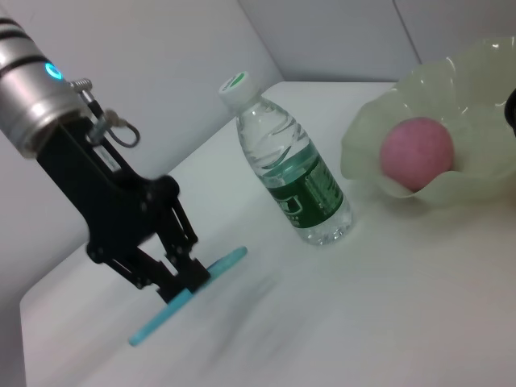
**I'd like to know the width of the bottle.
A. 1 cm
B. 6 cm
C. 2 cm
D. 3 cm**
B.

**what length is the bottle
A. 18 cm
B. 35 cm
C. 128 cm
D. 67 cm**
A.

**distance camera the bottle
A. 22 cm
B. 43 cm**
B.

